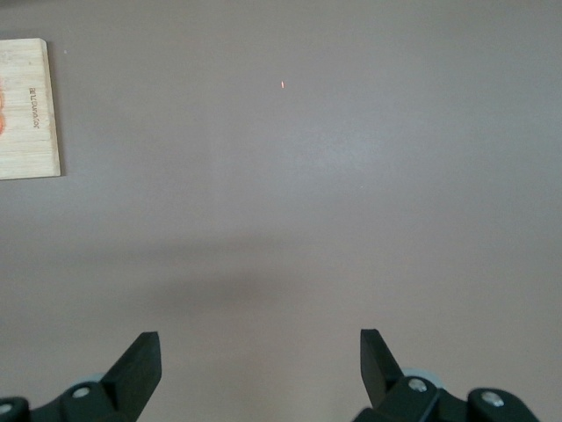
| wooden cutting board pixel | [26, 109] |
| range to pixel [169, 22] | 59.2 cm |
